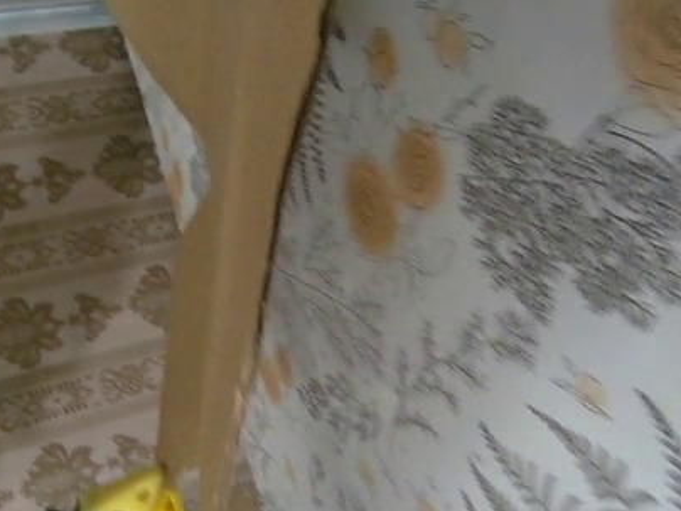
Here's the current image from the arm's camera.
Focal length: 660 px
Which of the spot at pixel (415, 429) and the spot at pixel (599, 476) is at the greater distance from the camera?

Farther: the spot at pixel (415, 429)

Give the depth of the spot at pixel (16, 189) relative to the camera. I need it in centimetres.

Depth: 62.7 cm.

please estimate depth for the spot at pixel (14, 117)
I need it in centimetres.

Maybe 64.4 cm.

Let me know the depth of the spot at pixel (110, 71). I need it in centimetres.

Approximately 69.1 cm.

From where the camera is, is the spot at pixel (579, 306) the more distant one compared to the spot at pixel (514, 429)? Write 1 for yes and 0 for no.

0

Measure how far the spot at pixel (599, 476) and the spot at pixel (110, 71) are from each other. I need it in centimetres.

The distance is about 65.2 cm.

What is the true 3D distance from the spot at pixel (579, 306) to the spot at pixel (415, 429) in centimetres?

~11.5 cm

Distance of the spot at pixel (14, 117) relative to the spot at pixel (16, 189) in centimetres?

I get 7.5 cm.

